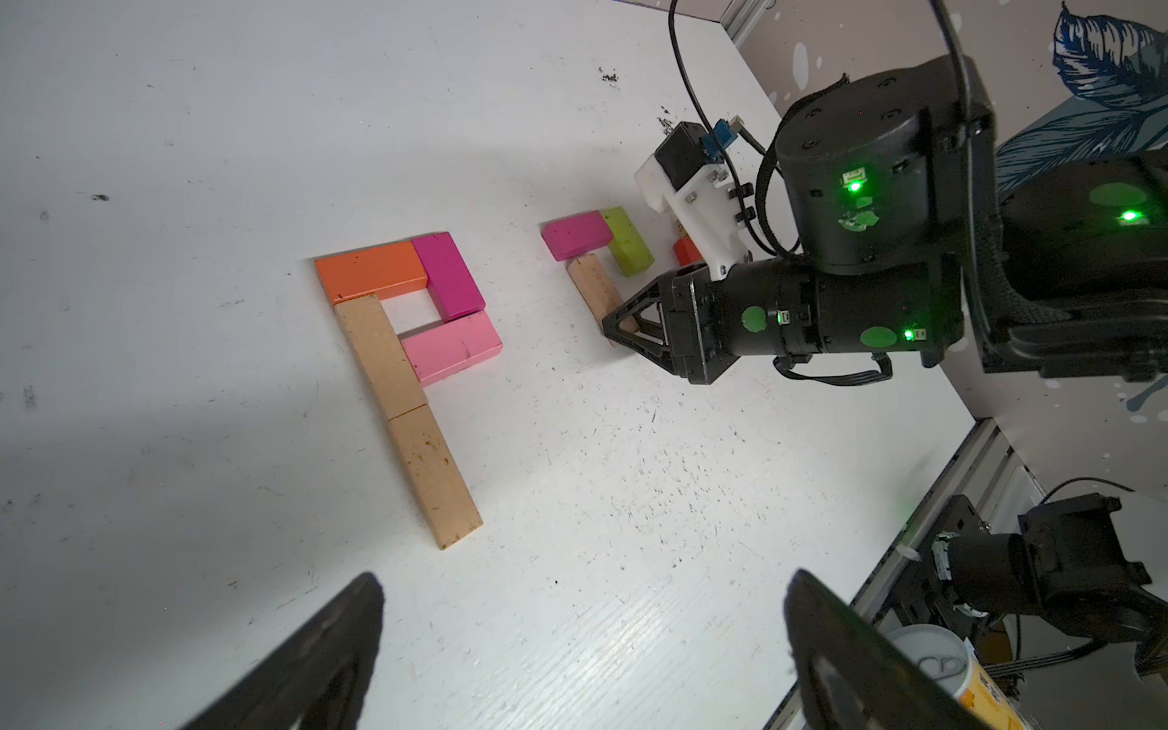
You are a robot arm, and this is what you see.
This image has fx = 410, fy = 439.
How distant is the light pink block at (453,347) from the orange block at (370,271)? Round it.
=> 3 inches
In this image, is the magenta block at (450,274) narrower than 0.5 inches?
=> no
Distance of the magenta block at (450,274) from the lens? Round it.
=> 11 inches
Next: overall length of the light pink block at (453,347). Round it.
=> 2 inches
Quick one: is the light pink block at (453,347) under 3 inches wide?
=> yes
